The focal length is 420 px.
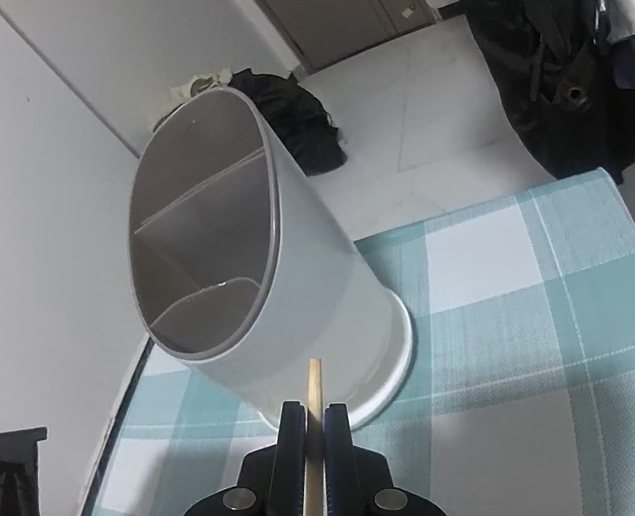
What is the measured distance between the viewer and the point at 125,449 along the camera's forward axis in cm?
32.1

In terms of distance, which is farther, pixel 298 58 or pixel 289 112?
pixel 298 58

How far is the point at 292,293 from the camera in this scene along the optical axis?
0.551 ft

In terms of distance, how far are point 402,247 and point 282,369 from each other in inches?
6.30

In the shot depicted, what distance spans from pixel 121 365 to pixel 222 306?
3.512ft

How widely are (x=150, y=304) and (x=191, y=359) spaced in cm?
4.9

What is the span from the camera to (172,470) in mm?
276

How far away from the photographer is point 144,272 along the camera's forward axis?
217 mm

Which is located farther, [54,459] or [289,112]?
[289,112]

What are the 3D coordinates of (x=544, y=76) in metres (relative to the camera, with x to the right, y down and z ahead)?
(0.206, -0.172, 0.318)

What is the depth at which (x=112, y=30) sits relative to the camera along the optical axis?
130.4 cm

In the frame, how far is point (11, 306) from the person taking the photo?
842 mm

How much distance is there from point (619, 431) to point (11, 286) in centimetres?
116.1

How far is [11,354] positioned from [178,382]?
79.3cm

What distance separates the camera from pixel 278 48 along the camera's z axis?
2.326m

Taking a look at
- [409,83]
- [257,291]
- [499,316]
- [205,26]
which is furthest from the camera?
[205,26]

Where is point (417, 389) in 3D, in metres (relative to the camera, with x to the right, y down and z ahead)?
(0.056, 0.073, 0.220)

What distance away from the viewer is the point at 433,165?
110.8 cm

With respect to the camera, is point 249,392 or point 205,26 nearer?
point 249,392

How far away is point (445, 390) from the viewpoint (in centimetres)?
20.9

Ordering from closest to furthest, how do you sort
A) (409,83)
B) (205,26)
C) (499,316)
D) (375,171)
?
(499,316), (375,171), (409,83), (205,26)

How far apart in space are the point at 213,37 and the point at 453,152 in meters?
1.415

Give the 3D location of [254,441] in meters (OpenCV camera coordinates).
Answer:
(-0.043, 0.122, 0.258)
